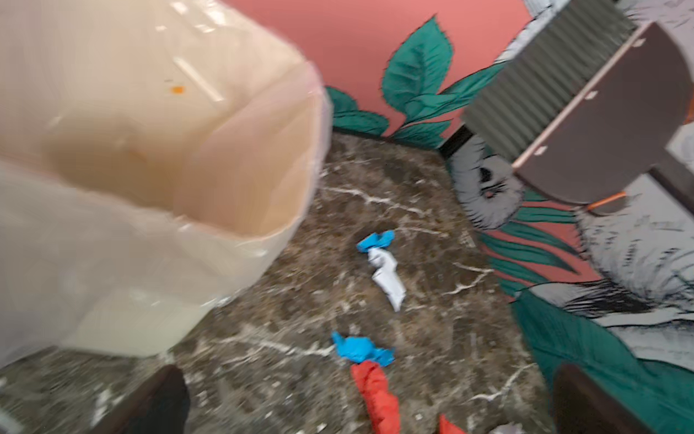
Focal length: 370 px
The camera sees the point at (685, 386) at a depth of 0.588 m.
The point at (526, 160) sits 0.250 m from the camera.
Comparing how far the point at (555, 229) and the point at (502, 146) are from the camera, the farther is the point at (555, 229).
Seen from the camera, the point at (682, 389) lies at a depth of 0.591 m.
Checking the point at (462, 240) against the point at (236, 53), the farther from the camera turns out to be the point at (462, 240).
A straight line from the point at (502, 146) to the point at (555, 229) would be 0.595 m long.
